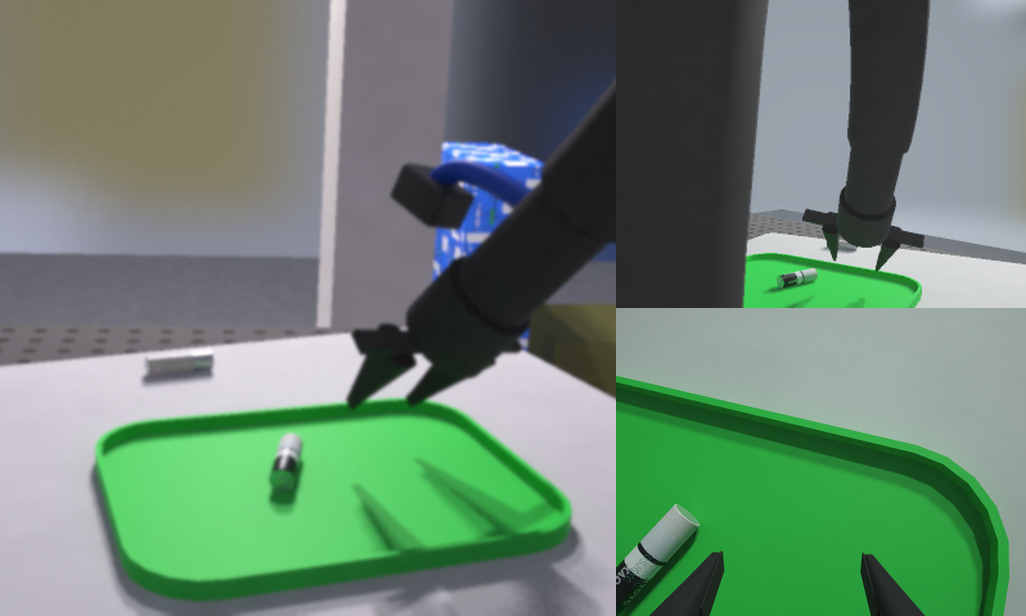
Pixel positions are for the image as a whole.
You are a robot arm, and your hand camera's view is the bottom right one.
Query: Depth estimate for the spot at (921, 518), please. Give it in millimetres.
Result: The depth is 140 millimetres.
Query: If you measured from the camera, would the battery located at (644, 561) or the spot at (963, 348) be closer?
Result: The battery located at (644, 561) is closer to the camera.
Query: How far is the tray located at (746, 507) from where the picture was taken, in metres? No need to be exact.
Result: Its depth is about 0.15 metres.
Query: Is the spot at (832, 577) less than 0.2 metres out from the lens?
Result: Yes.
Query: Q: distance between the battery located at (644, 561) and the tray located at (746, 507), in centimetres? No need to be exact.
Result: Around 5 centimetres, point to point.
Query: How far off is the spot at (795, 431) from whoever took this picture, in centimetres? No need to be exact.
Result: Looks like 16 centimetres.
